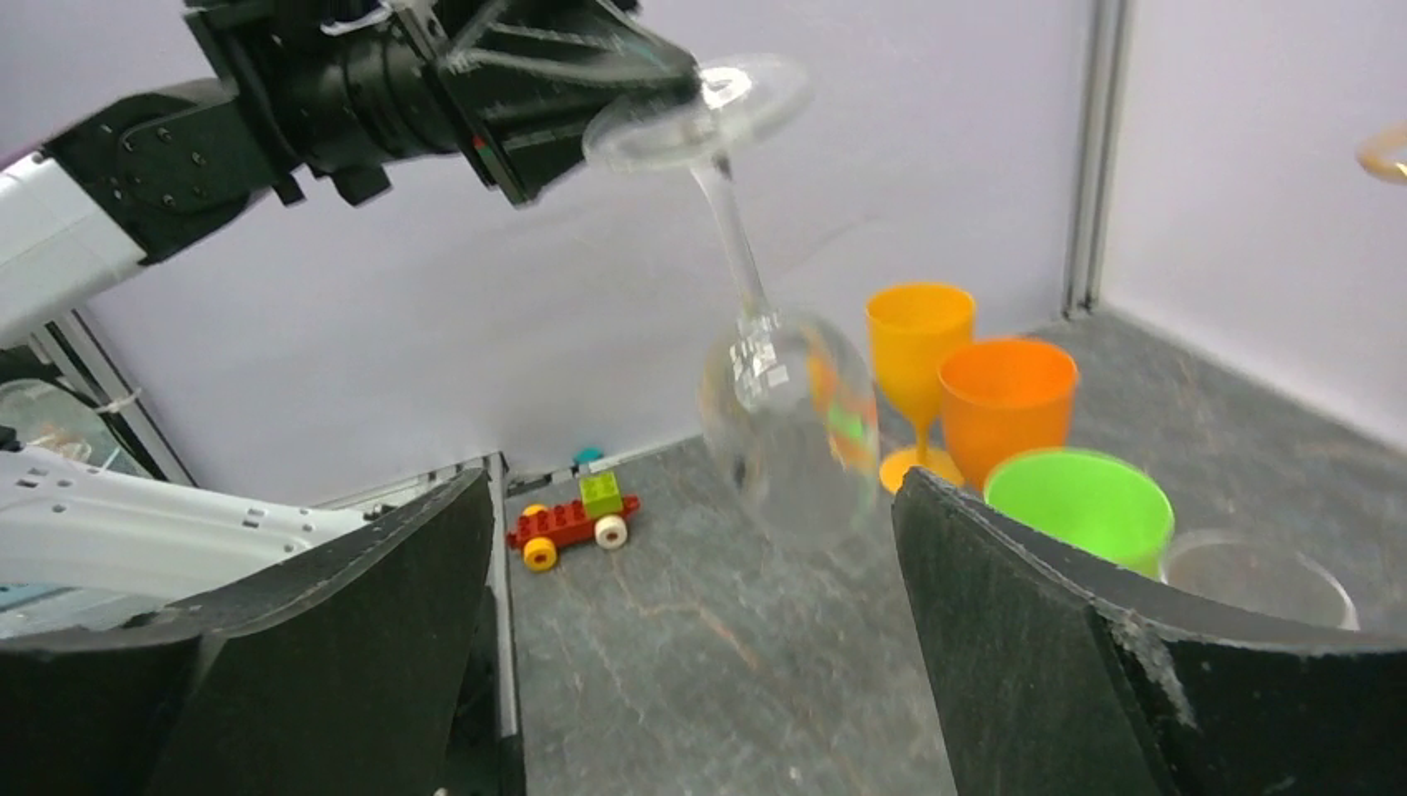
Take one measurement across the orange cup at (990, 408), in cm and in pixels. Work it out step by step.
Real size ≈ 9.1 cm
Opposite edges: (943, 434), (1074, 363)
Apparent size = sqrt((1074 - 943)^2 + (434 - 363)^2) = 149 px
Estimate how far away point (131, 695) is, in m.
0.055
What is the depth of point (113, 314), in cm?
62.4
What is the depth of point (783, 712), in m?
0.465
